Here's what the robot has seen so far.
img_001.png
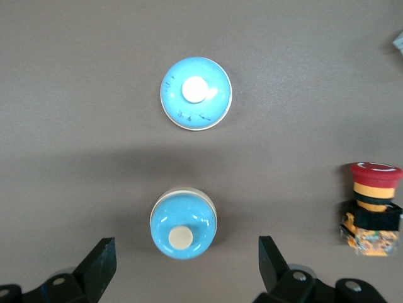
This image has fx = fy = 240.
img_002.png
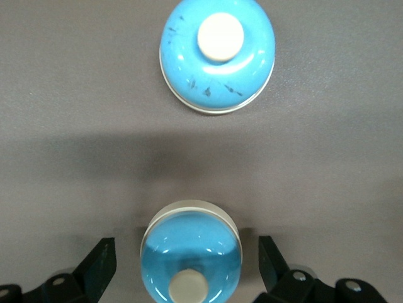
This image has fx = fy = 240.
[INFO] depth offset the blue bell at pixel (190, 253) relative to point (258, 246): -2.1 cm
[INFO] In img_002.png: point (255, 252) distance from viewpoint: 15.9 cm
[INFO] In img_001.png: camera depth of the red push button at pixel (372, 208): 20.5 cm
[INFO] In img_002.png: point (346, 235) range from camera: 15.5 cm
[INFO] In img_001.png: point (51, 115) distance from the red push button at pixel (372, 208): 30.2 cm
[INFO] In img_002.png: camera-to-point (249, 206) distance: 15.5 cm
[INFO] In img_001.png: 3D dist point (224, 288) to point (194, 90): 19.5 cm
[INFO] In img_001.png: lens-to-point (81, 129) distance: 23.1 cm
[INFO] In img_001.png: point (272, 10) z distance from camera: 21.4 cm
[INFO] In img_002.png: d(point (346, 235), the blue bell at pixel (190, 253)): 10.3 cm
